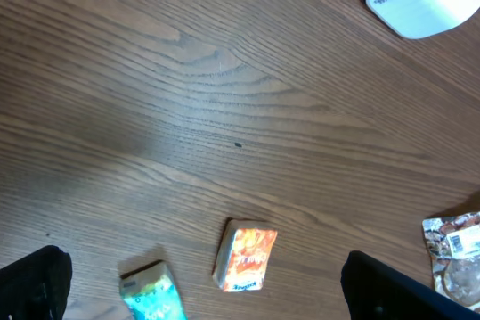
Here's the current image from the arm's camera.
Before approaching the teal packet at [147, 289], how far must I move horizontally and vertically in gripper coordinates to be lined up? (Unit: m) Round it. left: 0.05 / down: 0.16
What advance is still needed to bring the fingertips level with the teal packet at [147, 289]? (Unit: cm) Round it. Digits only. 13
